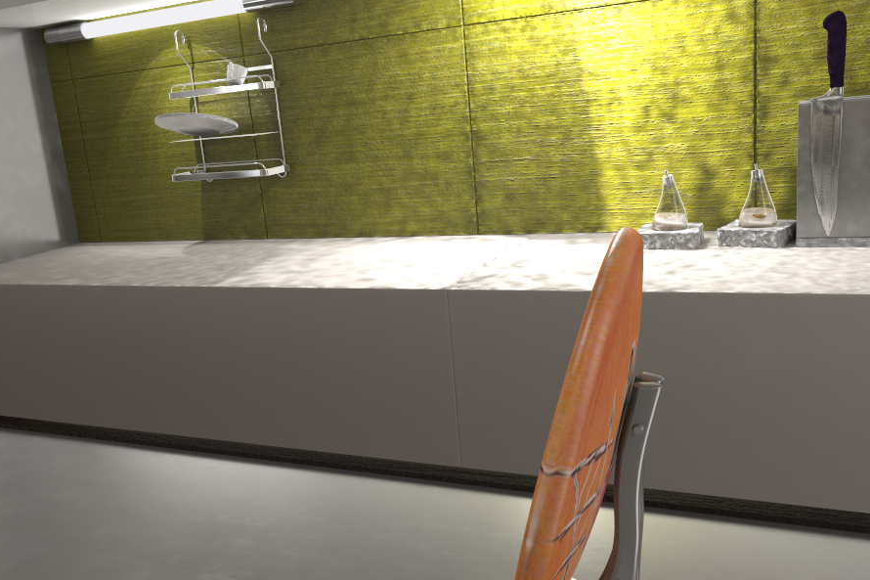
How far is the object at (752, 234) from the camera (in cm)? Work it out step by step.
Opposite edges: (717, 233), (795, 233)
Physical size ~ 13.0 cm
Apparent size = 795 - 717 = 78 px
Focal length ~ 870 px
Distance = focal length * physical size / apparent size = 870 * 13.0 / 78 = 145.0 cm
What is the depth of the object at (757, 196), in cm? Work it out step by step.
Opposite edges: (757, 165), (741, 227)
Physical size ~ 10.5 cm
Apparent size = sqrt((757 - 741)**2 + (227 - 165)**2) = 64 px
Distance = focal length * physical size / apparent size = 870 * 10.5 / 64 = 142.7 cm
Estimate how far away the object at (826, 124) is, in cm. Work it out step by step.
Opposite edges: (837, 11), (826, 235)
Physical size ~ 34.0 cm
Apparent size = sqrt((837 - 826)**2 + (235 - 11)**2) = 224 px
Distance = focal length * physical size / apparent size = 870 * 34.0 / 224 = 132.1 cm
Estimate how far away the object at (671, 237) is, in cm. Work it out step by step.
Opposite edges: (638, 231), (704, 231)
Physical size ~ 11.4 cm
Apparent size = 704 - 638 = 66 px
Distance = focal length * physical size / apparent size = 870 * 11.4 / 66 = 150.3 cm
